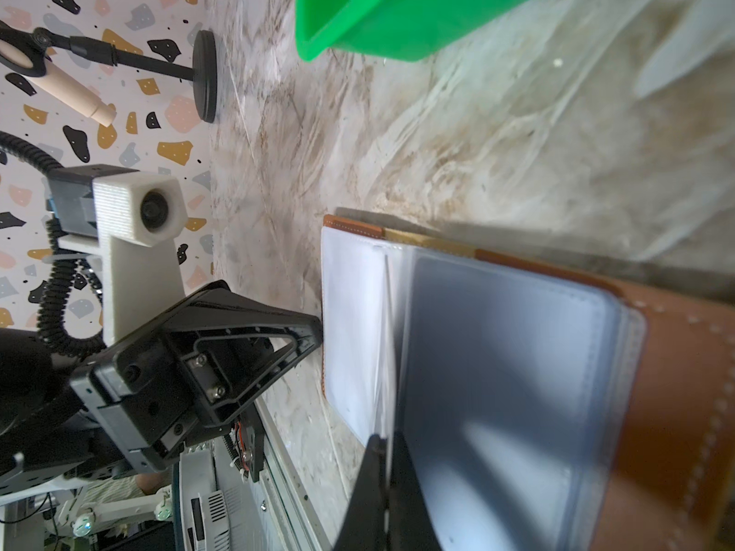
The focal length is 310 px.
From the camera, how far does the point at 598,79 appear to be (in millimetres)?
65

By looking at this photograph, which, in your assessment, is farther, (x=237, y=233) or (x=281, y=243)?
(x=237, y=233)

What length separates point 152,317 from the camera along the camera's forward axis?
191mm

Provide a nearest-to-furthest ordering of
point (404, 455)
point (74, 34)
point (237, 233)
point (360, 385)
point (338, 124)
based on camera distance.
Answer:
point (404, 455)
point (360, 385)
point (338, 124)
point (237, 233)
point (74, 34)

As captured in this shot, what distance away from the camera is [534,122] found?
77 mm

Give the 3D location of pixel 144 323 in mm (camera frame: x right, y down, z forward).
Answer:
(-127, 26, 186)

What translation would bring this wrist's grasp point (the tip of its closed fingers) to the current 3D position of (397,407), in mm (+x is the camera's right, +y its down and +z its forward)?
(5, -3, 24)

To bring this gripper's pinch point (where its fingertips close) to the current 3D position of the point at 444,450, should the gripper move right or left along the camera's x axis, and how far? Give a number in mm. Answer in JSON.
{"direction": "right", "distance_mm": 19}

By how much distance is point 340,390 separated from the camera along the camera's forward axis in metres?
0.162

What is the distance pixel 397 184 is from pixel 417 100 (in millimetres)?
29

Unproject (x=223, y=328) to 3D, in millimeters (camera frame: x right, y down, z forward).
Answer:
(-77, 26, 171)

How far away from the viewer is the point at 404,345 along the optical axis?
0.113m

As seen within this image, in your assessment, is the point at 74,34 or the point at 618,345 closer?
the point at 618,345

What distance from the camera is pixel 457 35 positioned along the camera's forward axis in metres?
0.092

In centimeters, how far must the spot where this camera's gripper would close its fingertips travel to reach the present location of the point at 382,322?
4.4

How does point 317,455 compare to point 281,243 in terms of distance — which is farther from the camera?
point 281,243

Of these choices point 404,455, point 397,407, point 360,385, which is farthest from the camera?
point 360,385

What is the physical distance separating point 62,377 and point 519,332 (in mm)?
258

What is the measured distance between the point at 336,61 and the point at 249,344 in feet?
0.516

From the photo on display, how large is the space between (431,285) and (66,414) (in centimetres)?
23.5

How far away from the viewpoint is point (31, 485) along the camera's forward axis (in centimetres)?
23.1

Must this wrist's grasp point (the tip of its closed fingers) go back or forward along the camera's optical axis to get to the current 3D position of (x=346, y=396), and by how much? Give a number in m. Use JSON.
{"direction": "forward", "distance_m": 0.061}

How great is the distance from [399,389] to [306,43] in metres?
0.111

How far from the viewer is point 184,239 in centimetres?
62.0

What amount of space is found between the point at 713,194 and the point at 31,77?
0.620 m

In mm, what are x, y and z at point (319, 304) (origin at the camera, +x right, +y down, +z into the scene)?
(-30, 17, 199)

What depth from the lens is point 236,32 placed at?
0.335 metres
